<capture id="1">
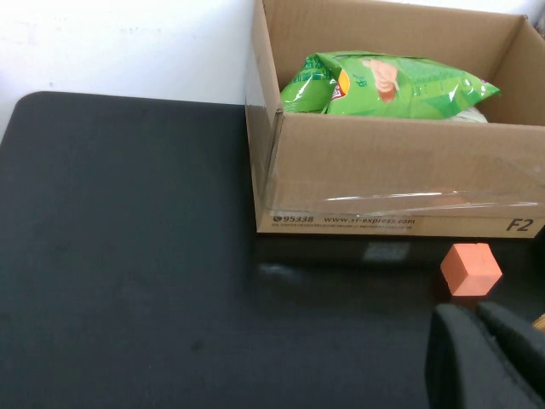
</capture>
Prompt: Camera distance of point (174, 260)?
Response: 0.482 m

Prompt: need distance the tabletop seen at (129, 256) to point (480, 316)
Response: 0.411 m

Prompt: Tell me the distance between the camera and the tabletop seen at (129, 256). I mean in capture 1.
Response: 0.478 m

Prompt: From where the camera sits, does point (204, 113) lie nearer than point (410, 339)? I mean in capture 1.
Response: nope

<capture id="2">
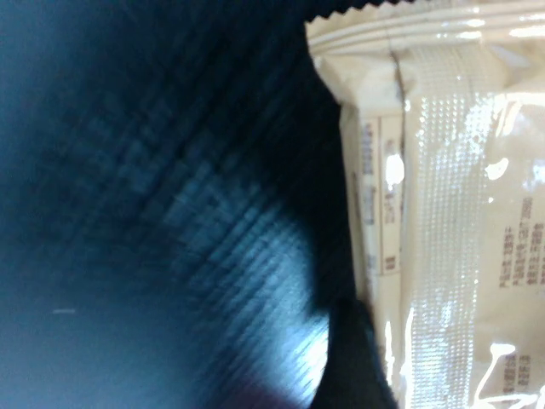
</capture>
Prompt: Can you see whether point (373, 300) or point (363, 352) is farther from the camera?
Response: point (373, 300)

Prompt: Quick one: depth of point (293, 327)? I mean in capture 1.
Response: 0.451 m

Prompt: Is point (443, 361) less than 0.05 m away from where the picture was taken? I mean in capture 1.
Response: nope

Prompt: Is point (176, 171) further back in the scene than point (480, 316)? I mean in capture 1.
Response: yep

